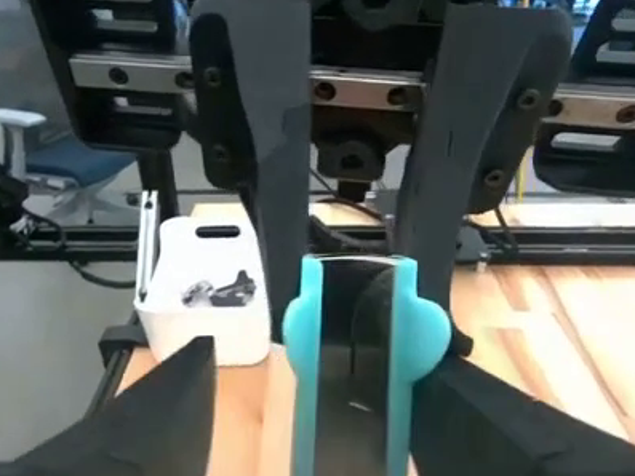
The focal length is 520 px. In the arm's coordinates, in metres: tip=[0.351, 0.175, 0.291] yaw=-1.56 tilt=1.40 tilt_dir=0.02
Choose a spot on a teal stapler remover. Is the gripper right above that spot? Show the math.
Teal stapler remover: at (352, 384)
Going straight down, the gripper lands at: (308, 356)
Gap right in the image ≈ 0.006 m
Gap up in the image ≈ -0.014 m
Image right, in the arm's axes = (cos(yaw), sin(yaw)) = (cos(-1.56), sin(-1.56)) = (0.011, -1.000)
Image up, in the arm's axes = (-sin(yaw), cos(yaw)) = (1.000, 0.011)
Move = gap right × image right + gap up × image up = 0.006 × (0.011, -1.000) + (-0.014) × (1.000, 0.011) = (-0.014, -0.006) m
New position = tip + move = (0.351, 0.175) + (-0.014, -0.006) = (0.337, 0.169) m
Distance to move = √((-0.014)² + (-0.006)²) = 0.015 m
Lined up (within 0.02 m)? 0.015 < 0.02, so yes
